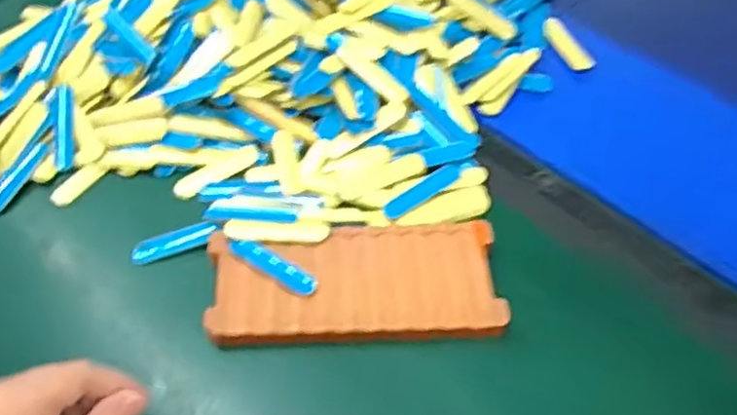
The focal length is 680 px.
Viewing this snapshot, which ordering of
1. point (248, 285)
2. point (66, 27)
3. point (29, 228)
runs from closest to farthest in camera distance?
1. point (248, 285)
2. point (29, 228)
3. point (66, 27)

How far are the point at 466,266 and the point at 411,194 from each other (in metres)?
0.069

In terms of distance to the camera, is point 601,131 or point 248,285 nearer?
point 248,285

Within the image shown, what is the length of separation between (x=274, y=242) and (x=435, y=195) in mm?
113

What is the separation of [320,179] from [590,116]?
206 millimetres

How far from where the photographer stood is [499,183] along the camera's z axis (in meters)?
0.471

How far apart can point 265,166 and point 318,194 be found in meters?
0.047

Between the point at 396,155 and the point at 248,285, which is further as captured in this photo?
the point at 396,155

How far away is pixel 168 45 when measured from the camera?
495 millimetres

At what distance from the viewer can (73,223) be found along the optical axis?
453 mm

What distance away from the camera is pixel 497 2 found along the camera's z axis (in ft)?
1.894

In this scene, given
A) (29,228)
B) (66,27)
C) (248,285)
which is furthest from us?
(66,27)

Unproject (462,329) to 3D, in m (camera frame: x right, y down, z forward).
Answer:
(0.053, 0.071, 0.399)

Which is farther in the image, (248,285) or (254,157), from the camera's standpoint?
(254,157)

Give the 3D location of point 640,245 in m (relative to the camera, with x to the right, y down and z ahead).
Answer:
(0.167, 0.025, 0.453)

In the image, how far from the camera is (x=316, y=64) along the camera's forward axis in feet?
1.626

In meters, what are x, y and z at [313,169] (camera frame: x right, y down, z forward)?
(-0.039, -0.026, 0.465)

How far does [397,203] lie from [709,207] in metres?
0.207

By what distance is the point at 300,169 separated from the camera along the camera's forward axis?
1.519 feet

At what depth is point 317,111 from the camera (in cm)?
48.8

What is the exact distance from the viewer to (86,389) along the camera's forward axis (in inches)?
12.77

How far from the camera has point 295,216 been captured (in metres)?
0.439

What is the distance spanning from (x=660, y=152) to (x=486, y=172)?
13.2 centimetres
